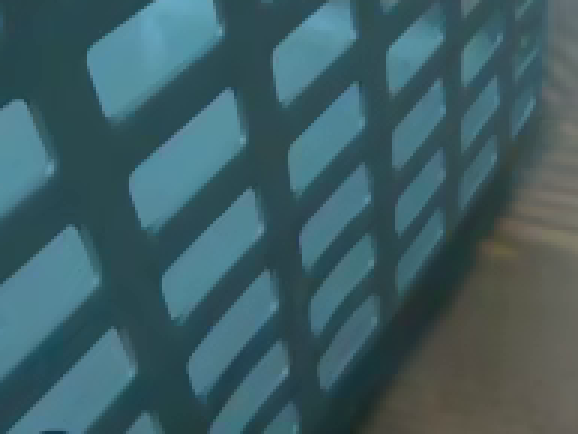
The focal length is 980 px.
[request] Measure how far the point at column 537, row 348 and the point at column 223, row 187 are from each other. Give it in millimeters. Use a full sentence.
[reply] The estimated distance from the point at column 223, row 187 to the point at column 537, row 348 is 155 mm.
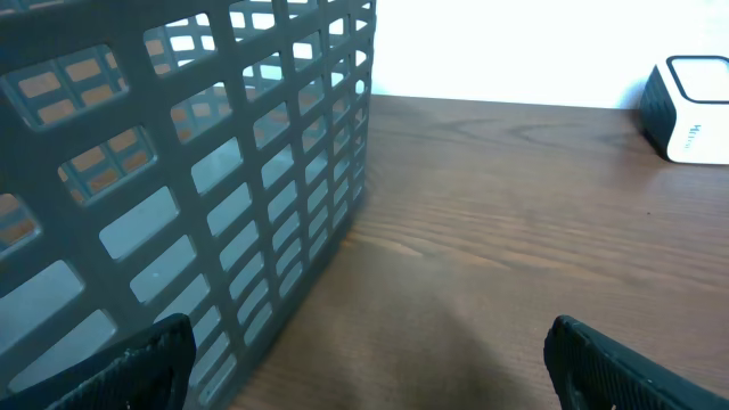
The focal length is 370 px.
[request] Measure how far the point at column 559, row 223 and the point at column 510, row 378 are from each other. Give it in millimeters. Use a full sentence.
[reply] The estimated distance from the point at column 510, row 378 to the point at column 559, row 223 is 173 mm.
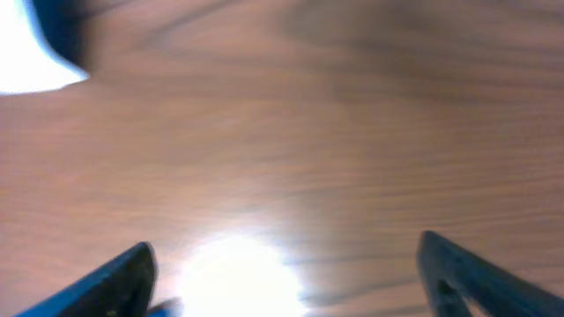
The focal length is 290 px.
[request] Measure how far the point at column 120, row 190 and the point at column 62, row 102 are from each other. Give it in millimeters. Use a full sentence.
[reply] The estimated distance from the point at column 62, row 102 to the point at column 120, row 190 is 105 mm.
